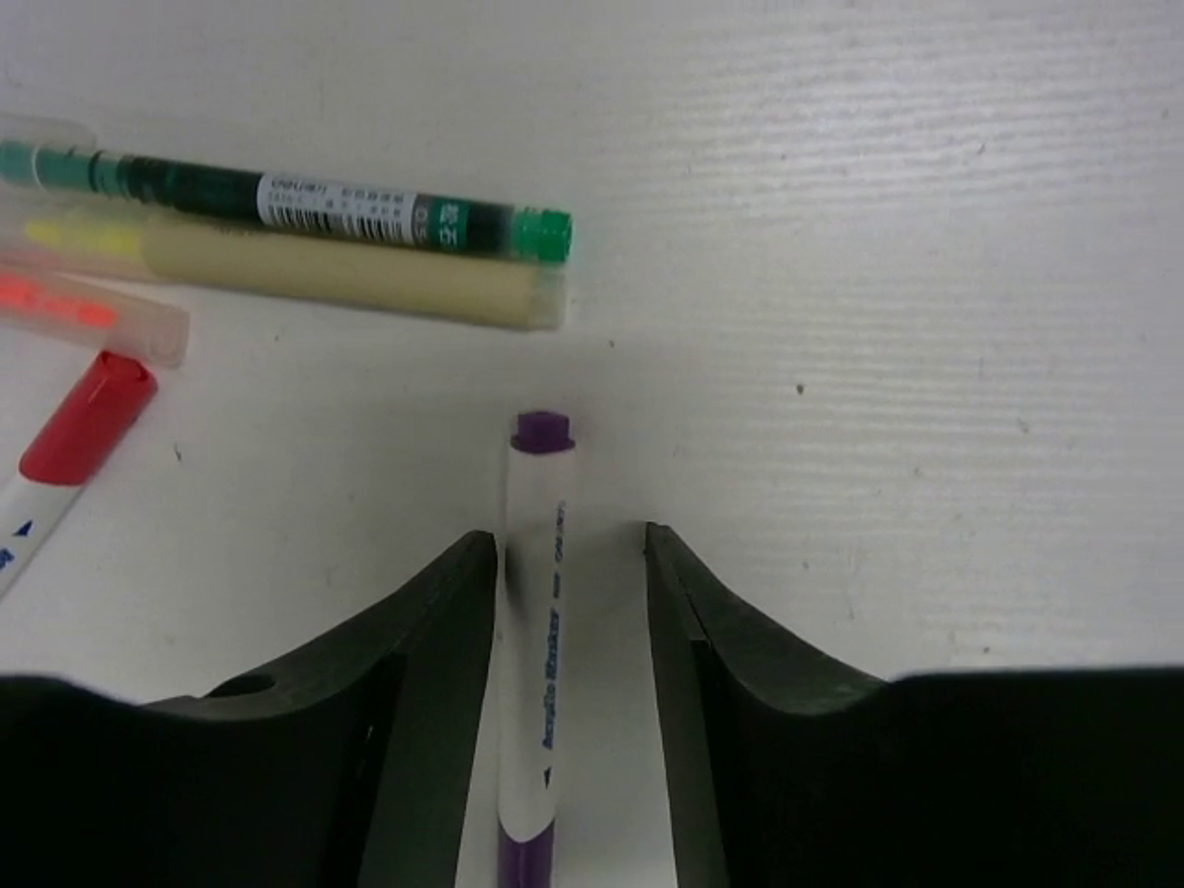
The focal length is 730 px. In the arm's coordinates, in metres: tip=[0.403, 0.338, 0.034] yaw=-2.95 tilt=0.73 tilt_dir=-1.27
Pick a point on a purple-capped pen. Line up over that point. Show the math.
Purple-capped pen: at (539, 500)
Going straight down, the gripper lands at: (571, 541)
Offset right in the image ≈ -0.005 m
Offset up in the image ≈ 0.009 m
Image right, in the arm's axes = (cos(yaw), sin(yaw)) = (cos(-2.95), sin(-2.95)) = (-0.982, -0.190)
Image up, in the arm's axes = (-sin(yaw), cos(yaw)) = (0.190, -0.982)
Move = offset right · image right + offset up · image up = -0.005 · (-0.982, -0.190) + 0.009 · (0.190, -0.982) = (0.007, -0.008) m
Goal = tip + move = (0.403, 0.338) + (0.007, -0.008) = (0.410, 0.330) m
Length of the move = √(0.007² + (-0.008)²) = 0.011 m
Lined up to begin with (within 0.02 m)? 0.011 < 0.02, so yes
